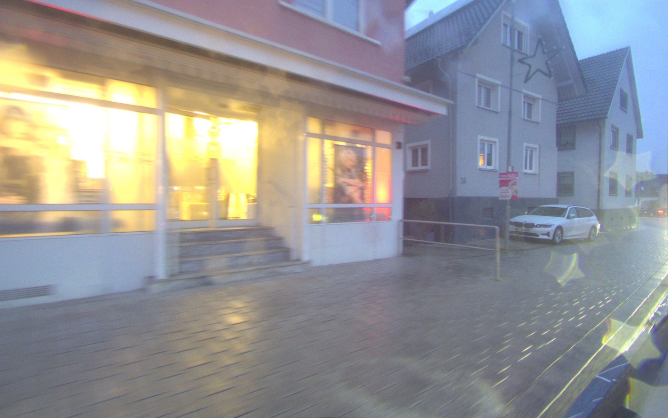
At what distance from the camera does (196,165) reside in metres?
6.54

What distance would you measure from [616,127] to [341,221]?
2318 cm

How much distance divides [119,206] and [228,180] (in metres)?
2.29

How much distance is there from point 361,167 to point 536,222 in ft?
26.5

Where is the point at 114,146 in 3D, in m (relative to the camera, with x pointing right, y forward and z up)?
(-2.96, 4.75, 0.78)

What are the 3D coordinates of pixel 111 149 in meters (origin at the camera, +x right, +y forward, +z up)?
(-2.99, 4.73, 0.73)

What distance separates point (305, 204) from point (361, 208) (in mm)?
1762

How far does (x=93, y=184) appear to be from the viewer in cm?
491

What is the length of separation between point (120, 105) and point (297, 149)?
2.92 metres

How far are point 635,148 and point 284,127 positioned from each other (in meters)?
28.9

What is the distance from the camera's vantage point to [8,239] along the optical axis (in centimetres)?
407

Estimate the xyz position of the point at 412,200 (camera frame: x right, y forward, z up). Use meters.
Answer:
(3.68, 15.30, 0.19)

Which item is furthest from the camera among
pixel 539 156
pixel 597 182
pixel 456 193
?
pixel 597 182

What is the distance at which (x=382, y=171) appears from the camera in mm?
8482

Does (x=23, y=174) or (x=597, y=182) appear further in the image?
(x=597, y=182)

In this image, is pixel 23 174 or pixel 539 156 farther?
pixel 539 156

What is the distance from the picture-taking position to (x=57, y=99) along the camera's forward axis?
4291 millimetres

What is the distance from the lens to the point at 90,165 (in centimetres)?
472

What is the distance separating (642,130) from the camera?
25.4m

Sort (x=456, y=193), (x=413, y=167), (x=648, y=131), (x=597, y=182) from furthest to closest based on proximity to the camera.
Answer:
1. (x=648, y=131)
2. (x=597, y=182)
3. (x=413, y=167)
4. (x=456, y=193)

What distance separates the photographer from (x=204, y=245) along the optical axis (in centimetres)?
582

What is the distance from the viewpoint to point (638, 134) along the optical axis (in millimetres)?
24840

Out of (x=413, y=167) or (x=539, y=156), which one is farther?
(x=539, y=156)
